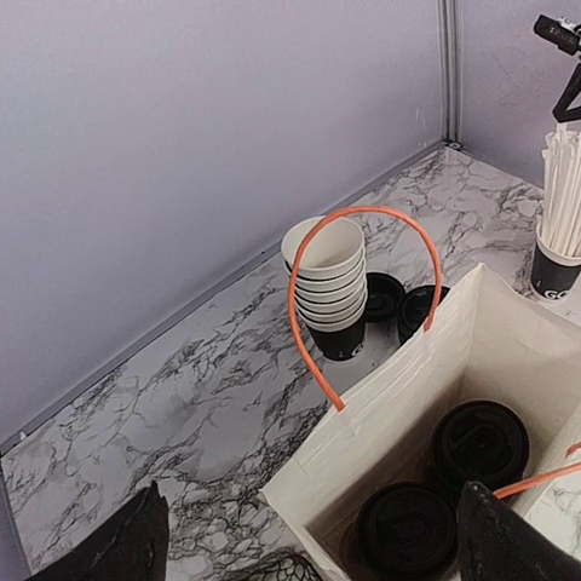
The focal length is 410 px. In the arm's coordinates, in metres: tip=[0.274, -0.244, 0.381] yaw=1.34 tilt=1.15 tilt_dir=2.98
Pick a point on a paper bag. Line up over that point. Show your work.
Paper bag: pixel (495, 345)
Going straight down, the gripper lands at: (363, 564)
Offset right in the image ≈ 0.121 m
Offset up in the image ≈ 0.149 m
Image right, in the arm's axes = (cos(yaw), sin(yaw)) = (cos(1.34), sin(1.34)) = (0.229, 0.973)
Image up, in the arm's axes = (-sin(yaw), cos(yaw)) = (-0.973, 0.229)
Move = offset right × image right + offset up × image up = 0.121 × (0.229, 0.973) + 0.149 × (-0.973, 0.229) = (-0.117, 0.152) m
Goal = tip + move = (0.274, -0.244) + (-0.117, 0.152) = (0.157, -0.092) m
Length of the move = √((-0.117)² + 0.152²) = 0.192 m
Lined up to begin with (within 0.02 m)? 0.192 ≥ 0.02, so no
